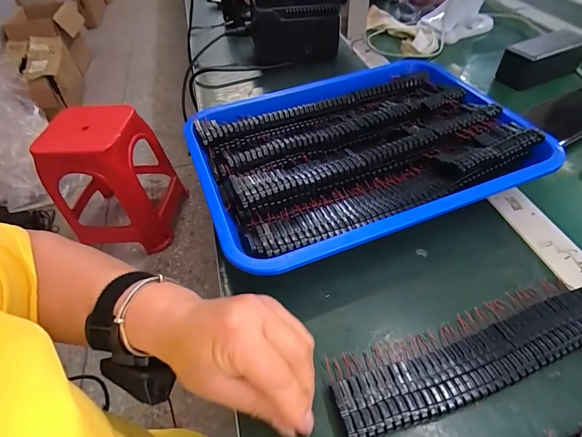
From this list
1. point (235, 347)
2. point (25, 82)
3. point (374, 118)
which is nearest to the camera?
point (235, 347)

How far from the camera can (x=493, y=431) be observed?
22.8cm

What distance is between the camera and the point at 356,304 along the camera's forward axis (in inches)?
11.56

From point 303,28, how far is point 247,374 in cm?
55.0

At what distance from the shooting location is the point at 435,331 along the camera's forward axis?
274 millimetres

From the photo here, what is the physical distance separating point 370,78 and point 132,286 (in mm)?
405

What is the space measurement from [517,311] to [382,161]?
0.589 ft

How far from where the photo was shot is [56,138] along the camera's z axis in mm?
1125

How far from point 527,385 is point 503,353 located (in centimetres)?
2.8

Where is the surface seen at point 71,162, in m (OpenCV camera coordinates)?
(-0.718, -0.183, 1.110)

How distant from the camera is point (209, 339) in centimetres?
21.0

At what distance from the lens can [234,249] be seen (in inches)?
11.12

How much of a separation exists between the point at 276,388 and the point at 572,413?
0.209 m

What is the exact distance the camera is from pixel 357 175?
35.6 centimetres

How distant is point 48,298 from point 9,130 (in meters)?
1.779

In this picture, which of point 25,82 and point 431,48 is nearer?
point 431,48

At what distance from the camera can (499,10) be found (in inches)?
26.47

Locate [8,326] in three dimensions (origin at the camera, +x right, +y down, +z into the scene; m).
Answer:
(-0.162, 0.062, 0.196)

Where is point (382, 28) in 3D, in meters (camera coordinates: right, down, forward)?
(0.183, -0.382, 0.683)

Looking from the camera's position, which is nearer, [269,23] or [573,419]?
[573,419]

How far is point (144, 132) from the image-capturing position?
123.0 cm

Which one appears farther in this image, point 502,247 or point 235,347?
point 502,247

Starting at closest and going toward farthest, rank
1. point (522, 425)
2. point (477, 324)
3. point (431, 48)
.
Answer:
point (522, 425) → point (477, 324) → point (431, 48)
